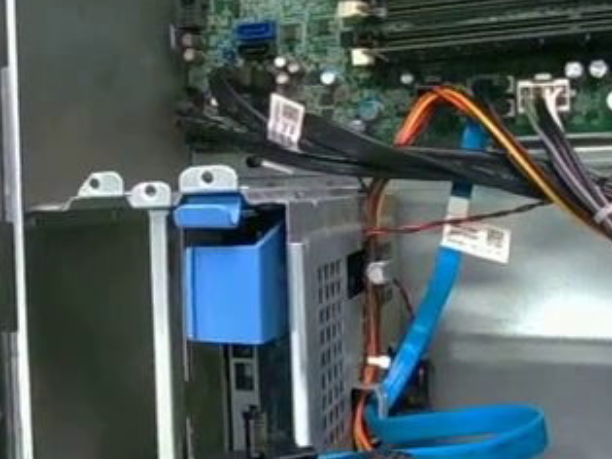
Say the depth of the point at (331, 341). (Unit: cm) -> Depth: 24.7cm.
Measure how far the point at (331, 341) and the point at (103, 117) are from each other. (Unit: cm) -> approx 11.9cm
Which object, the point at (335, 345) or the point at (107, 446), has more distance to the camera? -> The point at (107, 446), I'd say.
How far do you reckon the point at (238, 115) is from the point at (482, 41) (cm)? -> My estimate is 9.7cm.
